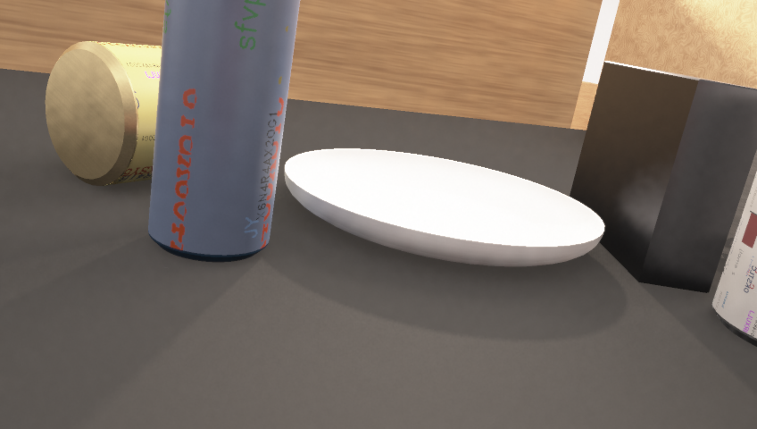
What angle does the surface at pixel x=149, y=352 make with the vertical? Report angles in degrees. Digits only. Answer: 90
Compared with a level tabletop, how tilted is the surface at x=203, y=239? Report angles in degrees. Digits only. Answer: 90
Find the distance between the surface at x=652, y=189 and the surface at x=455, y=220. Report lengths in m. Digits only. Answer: 0.11
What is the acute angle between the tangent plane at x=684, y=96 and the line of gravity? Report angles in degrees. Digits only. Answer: 0
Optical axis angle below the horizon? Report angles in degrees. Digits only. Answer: 16
